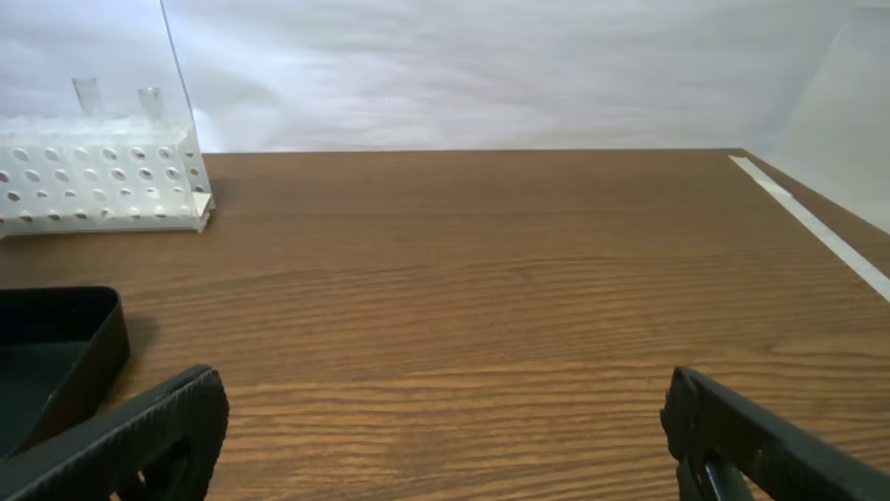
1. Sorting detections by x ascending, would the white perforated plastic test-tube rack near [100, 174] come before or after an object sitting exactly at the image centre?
before
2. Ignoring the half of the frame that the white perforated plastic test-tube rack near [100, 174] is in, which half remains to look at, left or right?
right
